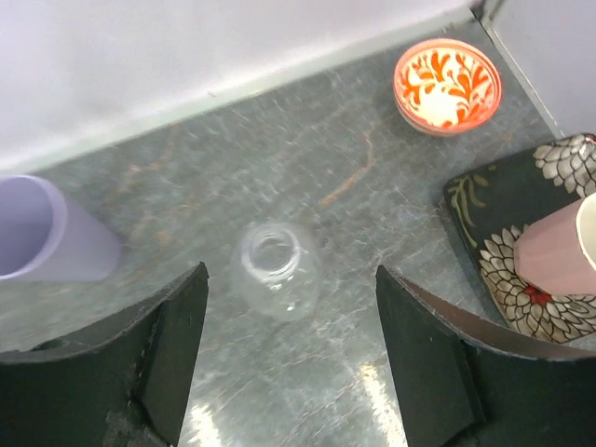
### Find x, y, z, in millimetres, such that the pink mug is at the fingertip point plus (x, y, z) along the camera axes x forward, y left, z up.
(152, -219, 0)

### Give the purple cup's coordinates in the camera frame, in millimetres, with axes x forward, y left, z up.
(286, 193, -14)

